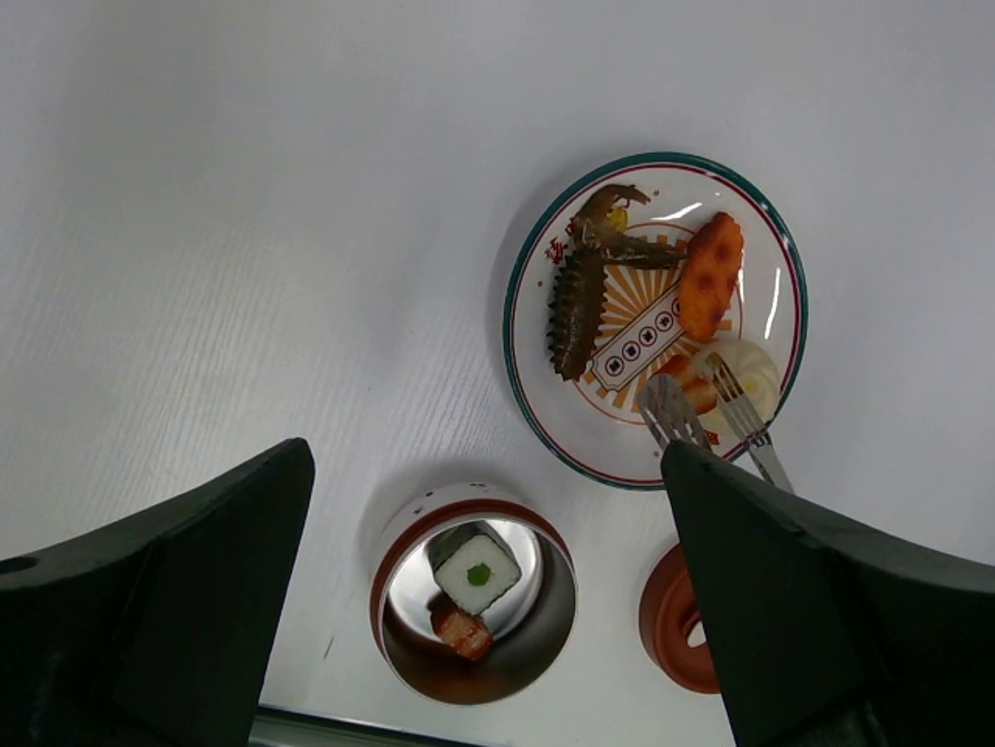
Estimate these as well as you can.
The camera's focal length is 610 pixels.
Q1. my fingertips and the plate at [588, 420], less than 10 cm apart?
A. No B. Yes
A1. A

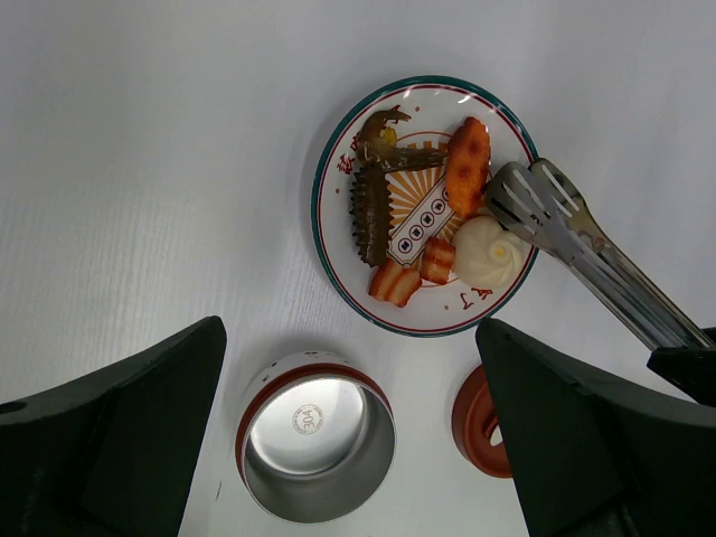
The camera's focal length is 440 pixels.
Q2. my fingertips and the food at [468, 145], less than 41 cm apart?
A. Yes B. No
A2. A

